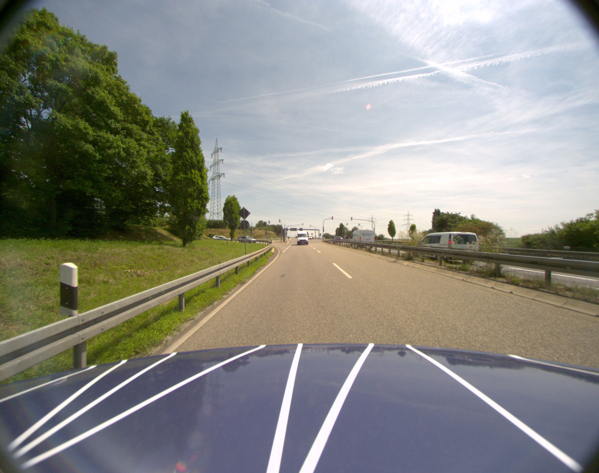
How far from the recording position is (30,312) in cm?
457

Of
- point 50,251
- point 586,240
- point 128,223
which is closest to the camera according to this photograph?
point 50,251

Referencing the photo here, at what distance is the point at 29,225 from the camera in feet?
36.8

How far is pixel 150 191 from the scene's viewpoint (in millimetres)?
14469

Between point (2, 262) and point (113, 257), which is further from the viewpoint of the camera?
point (113, 257)

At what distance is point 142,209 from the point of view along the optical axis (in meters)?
19.7

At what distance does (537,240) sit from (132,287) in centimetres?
5011

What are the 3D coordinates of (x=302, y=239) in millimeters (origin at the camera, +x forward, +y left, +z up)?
(37112, -372, -95)

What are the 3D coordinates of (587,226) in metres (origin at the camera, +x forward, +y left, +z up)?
(26.42, -35.98, 1.49)

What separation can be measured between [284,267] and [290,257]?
539cm

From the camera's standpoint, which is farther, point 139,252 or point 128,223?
point 128,223

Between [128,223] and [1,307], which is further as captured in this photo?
[128,223]

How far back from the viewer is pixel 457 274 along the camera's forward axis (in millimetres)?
7685

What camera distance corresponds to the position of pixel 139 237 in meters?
19.4

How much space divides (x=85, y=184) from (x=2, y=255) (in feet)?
18.3

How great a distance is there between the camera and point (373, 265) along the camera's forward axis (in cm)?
1117

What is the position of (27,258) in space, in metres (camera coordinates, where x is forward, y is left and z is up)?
(6.70, 8.72, -0.61)

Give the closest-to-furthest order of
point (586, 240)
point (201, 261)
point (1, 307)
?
1. point (1, 307)
2. point (201, 261)
3. point (586, 240)

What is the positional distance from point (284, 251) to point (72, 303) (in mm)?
18565

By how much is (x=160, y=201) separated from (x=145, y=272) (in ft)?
40.7

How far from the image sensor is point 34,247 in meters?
8.23

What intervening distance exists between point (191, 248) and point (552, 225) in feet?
160

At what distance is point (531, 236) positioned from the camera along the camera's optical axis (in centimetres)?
3418
